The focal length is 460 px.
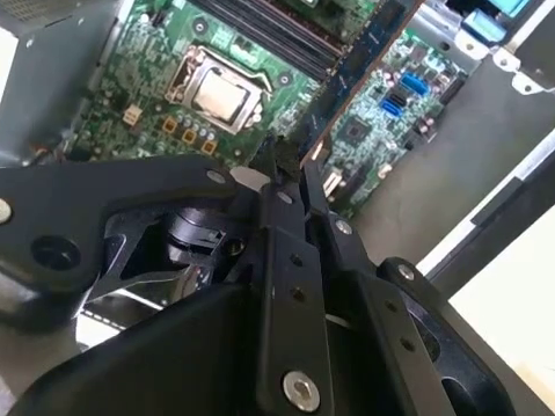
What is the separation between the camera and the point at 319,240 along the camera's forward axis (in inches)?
4.88

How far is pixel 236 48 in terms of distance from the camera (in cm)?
33.9

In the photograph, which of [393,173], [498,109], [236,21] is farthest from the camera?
[393,173]

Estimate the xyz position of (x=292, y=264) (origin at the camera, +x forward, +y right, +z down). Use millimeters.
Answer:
(91, 3, 11)

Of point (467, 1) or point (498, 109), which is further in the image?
point (498, 109)

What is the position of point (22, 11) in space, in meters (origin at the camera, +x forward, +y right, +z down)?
(0.230, -0.133, -0.102)

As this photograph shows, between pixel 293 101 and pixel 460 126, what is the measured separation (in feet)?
0.42

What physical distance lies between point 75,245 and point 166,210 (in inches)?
1.09

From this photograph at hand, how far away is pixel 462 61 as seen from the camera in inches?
13.79

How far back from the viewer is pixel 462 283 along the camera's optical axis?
0.26 m

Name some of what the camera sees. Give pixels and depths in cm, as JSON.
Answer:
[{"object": "motherboard", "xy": [147, 72], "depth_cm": 35.8}]

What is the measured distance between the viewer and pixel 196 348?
0.235 ft

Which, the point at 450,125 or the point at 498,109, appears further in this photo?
the point at 450,125

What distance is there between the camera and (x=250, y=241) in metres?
0.10

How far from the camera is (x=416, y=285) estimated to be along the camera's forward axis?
4.43 inches

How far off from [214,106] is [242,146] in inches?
1.74

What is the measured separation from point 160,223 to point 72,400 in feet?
0.17

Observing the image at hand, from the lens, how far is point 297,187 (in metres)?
0.14
